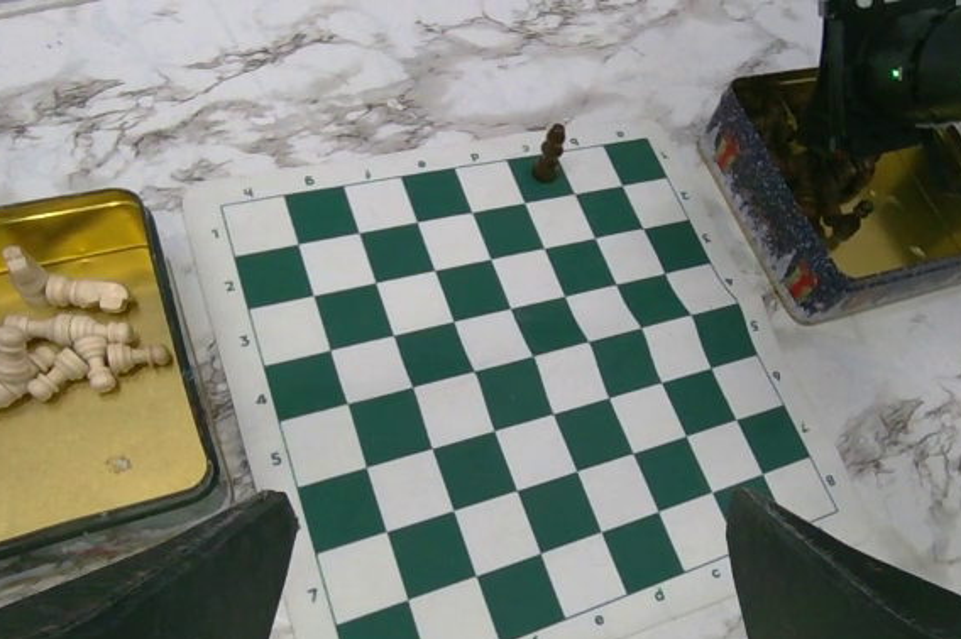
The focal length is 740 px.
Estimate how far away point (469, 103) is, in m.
0.514
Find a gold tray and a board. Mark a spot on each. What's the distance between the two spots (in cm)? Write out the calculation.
Gold tray: pixel (85, 460), depth ≈ 36.4 cm
Board: pixel (513, 396), depth ≈ 42.9 cm
Offset across the image ≈ 21.4 cm
Depth offset = 42.9 - 36.4 = 6.5 cm
Straight-line distance = √(offset across the image² + depth offset²) = √(21.4² + 6.5²) = 22.4 cm
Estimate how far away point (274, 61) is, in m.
0.492
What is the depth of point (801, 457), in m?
0.456
